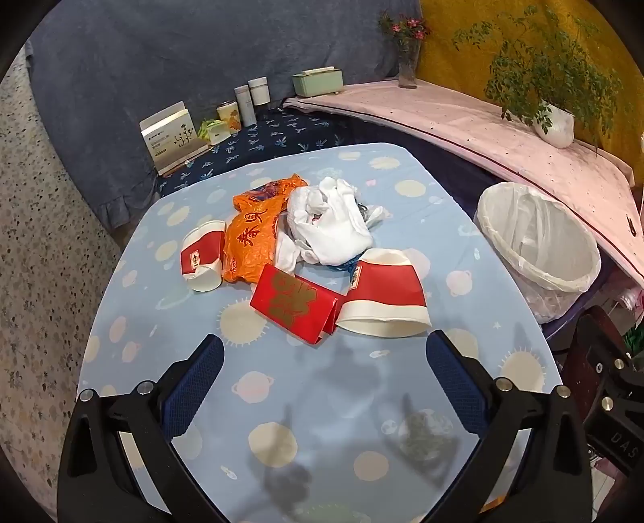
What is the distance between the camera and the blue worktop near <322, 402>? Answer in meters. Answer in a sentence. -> From the lens, the blue worktop near <322, 402> is about 0.202 m away.
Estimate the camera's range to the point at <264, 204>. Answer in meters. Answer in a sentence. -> Looking through the camera, the point at <264, 204> is about 0.341 m away.
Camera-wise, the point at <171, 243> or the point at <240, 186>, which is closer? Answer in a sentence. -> Between the point at <240, 186> and the point at <171, 243>, the nearer to the camera turns out to be the point at <171, 243>.
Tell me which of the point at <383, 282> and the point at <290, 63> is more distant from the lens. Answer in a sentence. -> Given the point at <383, 282> and the point at <290, 63>, the farther one from the lens is the point at <290, 63>.
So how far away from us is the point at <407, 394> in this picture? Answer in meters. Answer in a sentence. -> By my estimate, the point at <407, 394> is 0.195 m from the camera.
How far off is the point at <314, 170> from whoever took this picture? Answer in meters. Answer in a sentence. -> The camera's distance to the point at <314, 170> comes out to 0.479 m.
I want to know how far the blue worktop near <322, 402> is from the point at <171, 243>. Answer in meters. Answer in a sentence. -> A string stretched from the blue worktop near <322, 402> to the point at <171, 243> would measure 0.383 m.
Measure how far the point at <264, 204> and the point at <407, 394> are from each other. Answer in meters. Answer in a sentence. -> Measured point to point, the point at <264, 204> and the point at <407, 394> are 0.298 m apart.
